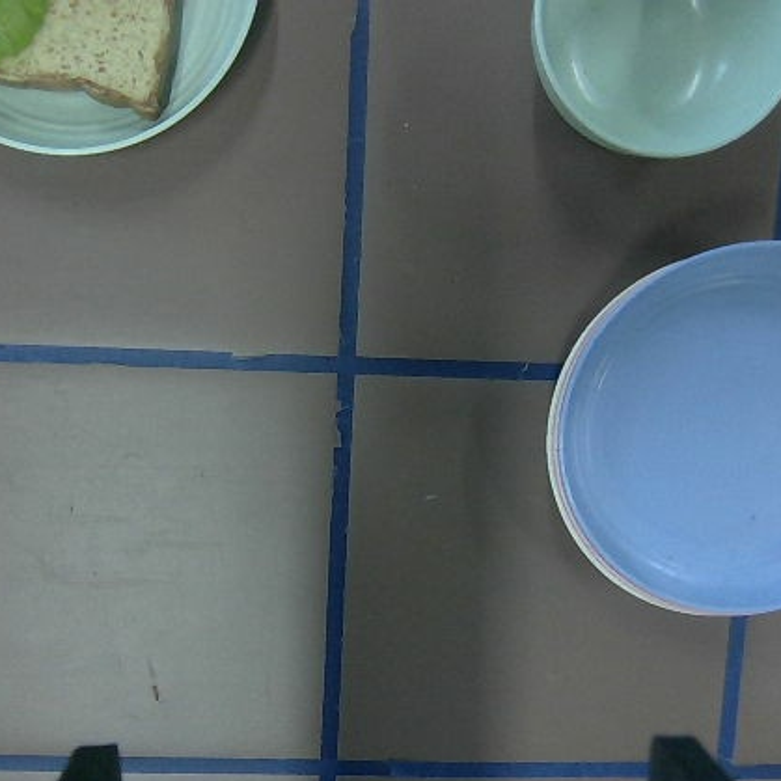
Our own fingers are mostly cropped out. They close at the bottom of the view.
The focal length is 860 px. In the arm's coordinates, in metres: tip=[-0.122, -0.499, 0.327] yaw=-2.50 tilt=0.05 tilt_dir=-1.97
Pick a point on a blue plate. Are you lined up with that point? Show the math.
Blue plate: at (727, 446)
Spot straight below the gripper: (311, 501)
Error right in the picture ≈ 0.238 m
Error up in the picture ≈ 0.027 m
Picture right, in the arm's axes = (cos(yaw), sin(yaw)) = (cos(-2.50), sin(-2.50)) = (-0.801, -0.598)
Picture up, in the arm's axes = (-sin(yaw), cos(yaw)) = (0.598, -0.801)
Move = error right · picture right + error up · picture up = 0.238 · (-0.801, -0.598) + 0.027 · (0.598, -0.801) = (-0.174, -0.164) m
Goal = tip + move = (-0.122, -0.499) + (-0.174, -0.164) = (-0.296, -0.663) m
Distance to move = √((-0.174)² + (-0.164)²) = 0.239 m
Lined up (within 0.02 m)? 0.239 ≥ 0.02, so no
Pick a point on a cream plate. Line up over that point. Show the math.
Cream plate: at (53, 122)
Spot straight below the gripper: (311, 501)
Error right in the picture ≈ -0.133 m
Error up in the picture ≈ 0.208 m
Picture right, in the arm's axes = (cos(yaw), sin(yaw)) = (cos(-2.50), sin(-2.50)) = (-0.801, -0.598)
Picture up, in the arm's axes = (-sin(yaw), cos(yaw)) = (0.598, -0.801)
Move = error right · picture right + error up · picture up = -0.133 · (-0.801, -0.598) + 0.208 · (0.598, -0.801) = (0.231, -0.087) m
Goal = tip + move = (-0.122, -0.499) + (0.231, -0.087) = (0.109, -0.586) m
Distance to move = √(0.231² + (-0.087)²) = 0.247 m
Lined up already (within 0.02 m)? 0.247 ≥ 0.02, so no
